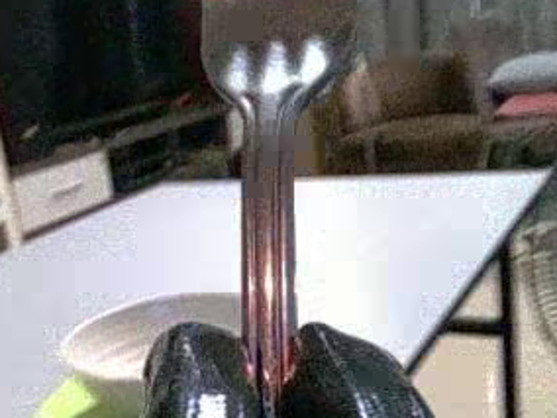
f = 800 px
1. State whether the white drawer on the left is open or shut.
The white drawer is shut.
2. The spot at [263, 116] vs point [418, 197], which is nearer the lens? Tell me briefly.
The spot at [263, 116] is the nearer one.
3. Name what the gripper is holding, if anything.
A shiny metal utensil
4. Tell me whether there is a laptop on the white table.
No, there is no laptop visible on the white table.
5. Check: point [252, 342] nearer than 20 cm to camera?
Yes.
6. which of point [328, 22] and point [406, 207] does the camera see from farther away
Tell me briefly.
That would be point [406, 207].
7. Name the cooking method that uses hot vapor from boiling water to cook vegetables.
Steaming
